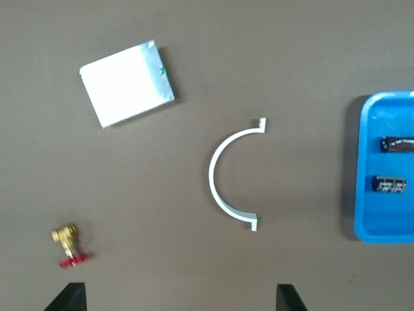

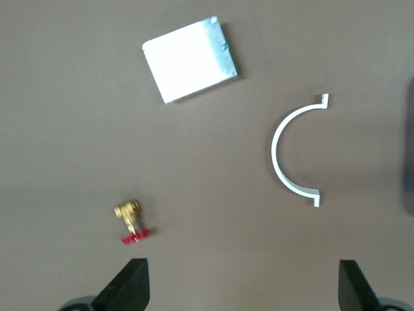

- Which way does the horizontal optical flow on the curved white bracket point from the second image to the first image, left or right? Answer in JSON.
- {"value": "left"}
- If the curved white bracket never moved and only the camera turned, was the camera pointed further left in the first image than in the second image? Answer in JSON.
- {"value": "no"}
